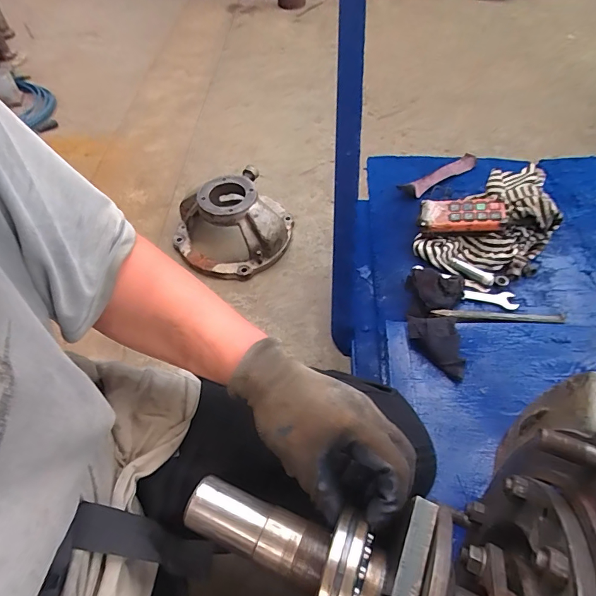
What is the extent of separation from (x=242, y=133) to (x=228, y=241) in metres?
0.613

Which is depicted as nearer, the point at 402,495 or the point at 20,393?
the point at 20,393

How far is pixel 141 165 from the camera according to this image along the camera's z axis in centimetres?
144.1

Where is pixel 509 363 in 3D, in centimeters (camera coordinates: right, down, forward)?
(34.8, 10.9, 66.3)

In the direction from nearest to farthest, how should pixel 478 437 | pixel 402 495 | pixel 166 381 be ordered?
pixel 402 495
pixel 166 381
pixel 478 437

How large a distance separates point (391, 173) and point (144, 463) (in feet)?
2.790

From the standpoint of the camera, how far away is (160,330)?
363 mm

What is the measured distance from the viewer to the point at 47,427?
25.8cm

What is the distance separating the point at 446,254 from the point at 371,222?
181mm

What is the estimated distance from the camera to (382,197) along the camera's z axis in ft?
3.040

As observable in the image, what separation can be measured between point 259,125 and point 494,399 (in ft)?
4.255

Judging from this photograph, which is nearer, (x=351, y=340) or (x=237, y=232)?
(x=351, y=340)

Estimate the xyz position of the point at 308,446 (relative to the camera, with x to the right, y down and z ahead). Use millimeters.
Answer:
(8, 115, 312)

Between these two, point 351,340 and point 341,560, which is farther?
point 351,340

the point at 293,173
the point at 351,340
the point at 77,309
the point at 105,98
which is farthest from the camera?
the point at 105,98

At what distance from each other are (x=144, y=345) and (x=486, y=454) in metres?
0.510

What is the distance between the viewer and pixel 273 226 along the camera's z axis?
1053mm

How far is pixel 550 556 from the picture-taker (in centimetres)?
23.6

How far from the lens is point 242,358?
1.100ft

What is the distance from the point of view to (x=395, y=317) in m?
0.736

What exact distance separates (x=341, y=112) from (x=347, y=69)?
61 millimetres

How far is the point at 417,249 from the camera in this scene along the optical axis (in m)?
0.814

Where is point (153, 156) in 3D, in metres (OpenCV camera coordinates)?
(-0.508, -0.494, 1.409)
